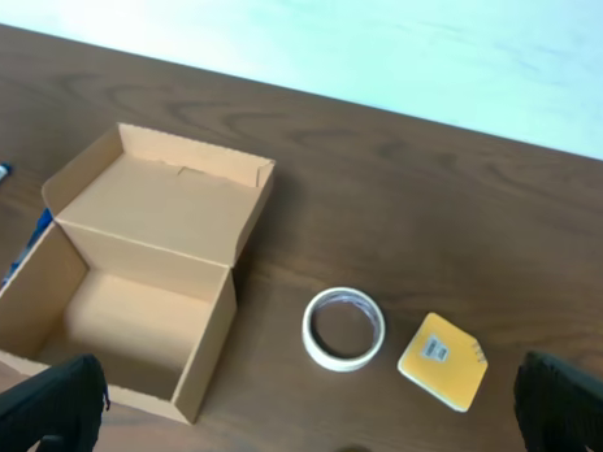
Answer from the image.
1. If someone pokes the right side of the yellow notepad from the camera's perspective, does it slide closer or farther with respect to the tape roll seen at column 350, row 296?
closer
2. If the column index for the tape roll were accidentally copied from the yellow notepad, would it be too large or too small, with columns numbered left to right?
too large
